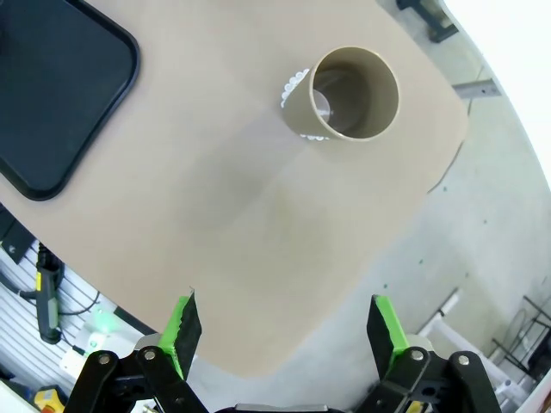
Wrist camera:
1. Estimate how far from the lens the point at (161, 154) is.
37.7 cm
2. Straight-line distance, the point at (161, 154) to the point at (436, 87)?
42.5 cm
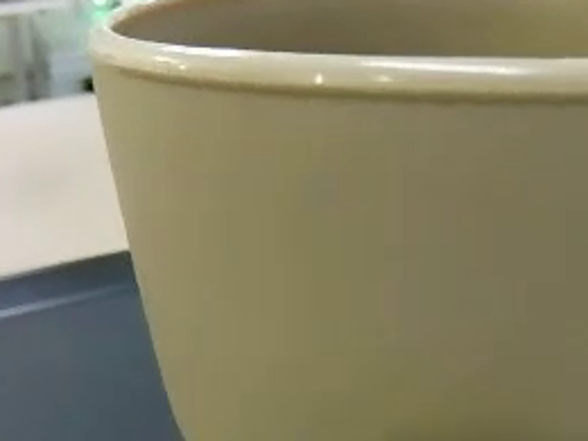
3. Estimate how far from the lens the point at (1, 209) is.
49.3 cm
4. Straight-line distance, the point at (50, 16) to the point at (279, 297)?
213.7 cm
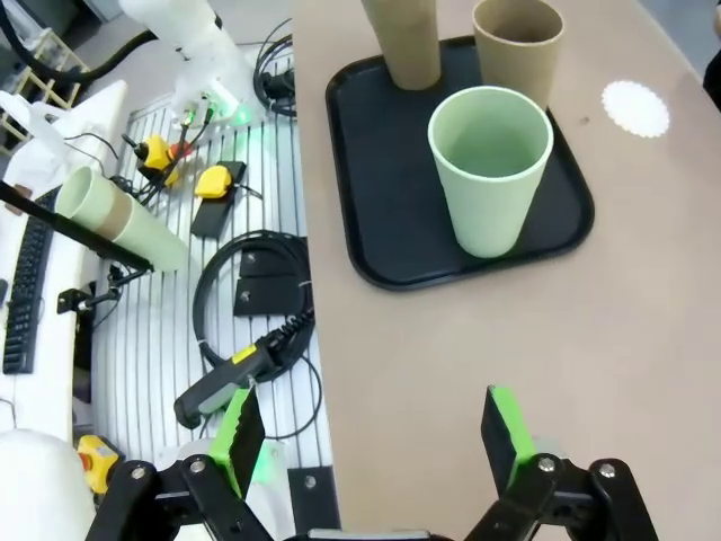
5. Estimate how far from the lens the point at (128, 27) is.
264.0 cm
6. Straight-line distance, the point at (117, 524) to the point at (308, 40)?
68.3 cm
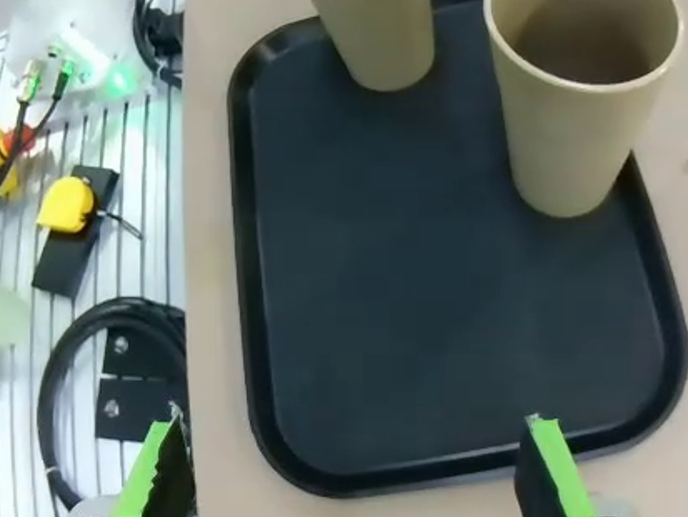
7. Estimate how far from the lens the point at (170, 212) is.
60.8 cm
8. Straight-line distance, the point at (628, 214) to the point at (39, 511)?
60.4 cm
